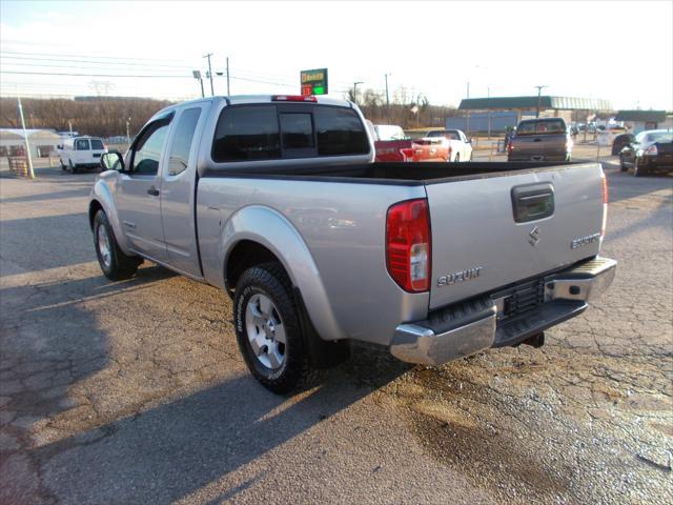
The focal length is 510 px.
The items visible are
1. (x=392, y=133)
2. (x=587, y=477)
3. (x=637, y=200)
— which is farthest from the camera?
(x=392, y=133)

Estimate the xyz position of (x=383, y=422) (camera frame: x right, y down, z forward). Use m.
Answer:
(0.29, 1.06, 3.20)

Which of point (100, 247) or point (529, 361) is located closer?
point (529, 361)

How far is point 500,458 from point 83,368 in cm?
316

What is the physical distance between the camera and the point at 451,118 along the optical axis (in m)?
74.4

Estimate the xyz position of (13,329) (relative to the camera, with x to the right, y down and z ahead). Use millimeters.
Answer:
(-3106, 742, 4930)

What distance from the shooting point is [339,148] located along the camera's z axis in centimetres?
511

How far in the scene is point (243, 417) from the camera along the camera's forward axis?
330 cm

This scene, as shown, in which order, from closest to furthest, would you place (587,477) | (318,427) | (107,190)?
(587,477), (318,427), (107,190)

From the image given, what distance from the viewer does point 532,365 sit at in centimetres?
389

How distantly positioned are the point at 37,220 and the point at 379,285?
11.3 metres

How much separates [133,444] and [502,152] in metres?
37.7

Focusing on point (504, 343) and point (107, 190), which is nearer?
point (504, 343)

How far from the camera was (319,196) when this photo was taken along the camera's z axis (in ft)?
9.90

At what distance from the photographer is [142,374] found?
3.95 meters

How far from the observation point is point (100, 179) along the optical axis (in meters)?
6.32

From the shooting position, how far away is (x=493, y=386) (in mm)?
3574

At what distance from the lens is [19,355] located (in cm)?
435

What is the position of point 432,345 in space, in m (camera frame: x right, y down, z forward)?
(0.49, 0.47, 2.62)

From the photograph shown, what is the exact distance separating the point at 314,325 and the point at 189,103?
2.60 m

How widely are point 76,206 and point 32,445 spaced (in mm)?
12220

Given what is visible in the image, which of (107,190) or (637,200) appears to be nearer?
(107,190)

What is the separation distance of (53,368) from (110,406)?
94 cm
